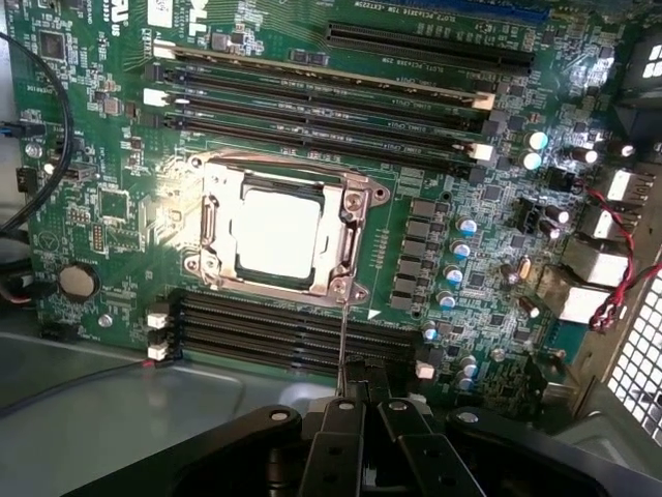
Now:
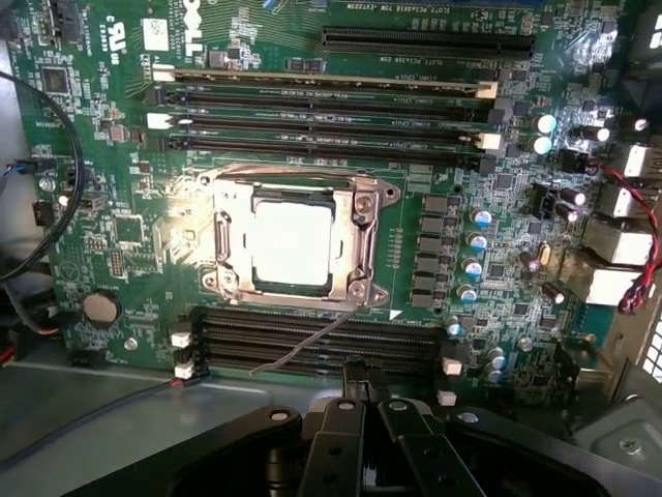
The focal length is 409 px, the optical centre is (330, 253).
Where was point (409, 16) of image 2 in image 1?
[415, 20]
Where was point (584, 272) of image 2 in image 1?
[561, 289]
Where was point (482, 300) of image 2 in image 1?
[460, 308]
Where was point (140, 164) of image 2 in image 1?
[131, 139]
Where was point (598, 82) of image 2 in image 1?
[591, 105]
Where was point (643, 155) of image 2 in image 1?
[627, 181]
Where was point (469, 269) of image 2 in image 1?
[450, 276]
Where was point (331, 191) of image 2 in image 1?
[322, 185]
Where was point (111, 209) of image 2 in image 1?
[97, 182]
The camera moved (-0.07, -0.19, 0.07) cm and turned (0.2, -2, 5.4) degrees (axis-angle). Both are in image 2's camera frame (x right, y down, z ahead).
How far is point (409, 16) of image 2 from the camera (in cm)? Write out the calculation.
Same point in image 1: (415, 20)
Lens distortion: small
Without the rotation = (415, 20) rotated by (-0.2, 2, -5.4) degrees = (407, 13)
Disparity in y = 13 - 16 = -3 px, too small to triangulate
Estimated depth ~ 17.7 cm
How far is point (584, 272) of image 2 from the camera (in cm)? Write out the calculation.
Same point in image 1: (561, 289)
Lens distortion: small
Without the rotation = (561, 289) rotated by (-0.2, 2, -5.4) degrees = (583, 268)
Disparity in y = 268 - 272 = -4 px, too small to triangulate
Estimated depth ~ 18.8 cm
